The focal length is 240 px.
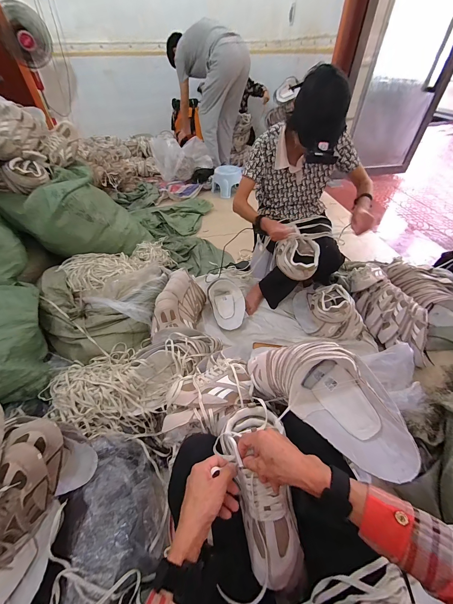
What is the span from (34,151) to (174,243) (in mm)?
800

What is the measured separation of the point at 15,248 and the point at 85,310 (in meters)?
0.37

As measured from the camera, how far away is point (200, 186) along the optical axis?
2325mm

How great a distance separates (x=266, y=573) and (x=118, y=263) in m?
1.18

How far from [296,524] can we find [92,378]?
0.72 meters

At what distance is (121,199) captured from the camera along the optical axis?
2.07m

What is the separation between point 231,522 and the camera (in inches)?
18.58

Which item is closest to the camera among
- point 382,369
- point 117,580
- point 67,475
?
point 117,580

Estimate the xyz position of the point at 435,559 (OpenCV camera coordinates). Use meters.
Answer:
(0.228, 0.281, 0.263)

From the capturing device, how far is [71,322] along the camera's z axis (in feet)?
3.26

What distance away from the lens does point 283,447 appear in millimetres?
371

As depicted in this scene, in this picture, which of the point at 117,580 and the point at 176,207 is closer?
the point at 117,580

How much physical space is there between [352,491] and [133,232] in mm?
1408

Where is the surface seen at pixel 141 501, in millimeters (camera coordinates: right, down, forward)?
(-216, 507, 613)

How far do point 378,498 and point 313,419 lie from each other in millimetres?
178

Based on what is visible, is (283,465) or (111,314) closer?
(283,465)

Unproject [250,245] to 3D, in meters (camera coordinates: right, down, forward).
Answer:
(0.154, -0.365, 1.559)

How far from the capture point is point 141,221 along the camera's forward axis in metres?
1.85

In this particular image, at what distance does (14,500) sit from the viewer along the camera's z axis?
49.2 centimetres

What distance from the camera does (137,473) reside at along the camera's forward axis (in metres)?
0.67

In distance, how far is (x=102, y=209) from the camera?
1264 mm

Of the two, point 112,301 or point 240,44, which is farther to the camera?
point 240,44

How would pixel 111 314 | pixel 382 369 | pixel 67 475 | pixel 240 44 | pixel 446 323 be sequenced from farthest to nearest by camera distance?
pixel 240 44 → pixel 446 323 → pixel 111 314 → pixel 382 369 → pixel 67 475
